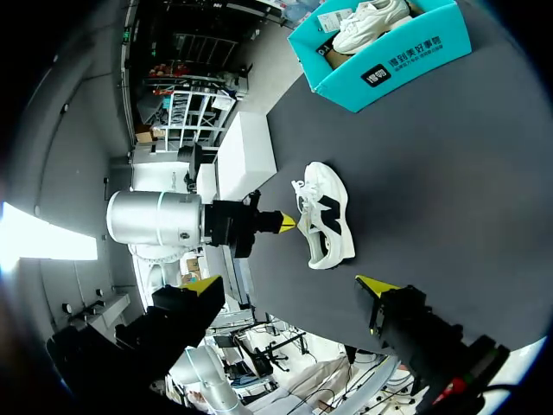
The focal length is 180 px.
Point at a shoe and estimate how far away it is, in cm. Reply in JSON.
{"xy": [321, 196], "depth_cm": 45.4}
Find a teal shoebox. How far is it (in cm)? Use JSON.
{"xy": [369, 81], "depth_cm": 28.6}
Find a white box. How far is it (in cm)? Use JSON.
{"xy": [246, 164], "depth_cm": 64.7}
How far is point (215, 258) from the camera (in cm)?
186.5
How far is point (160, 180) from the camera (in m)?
3.849
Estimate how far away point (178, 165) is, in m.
4.114
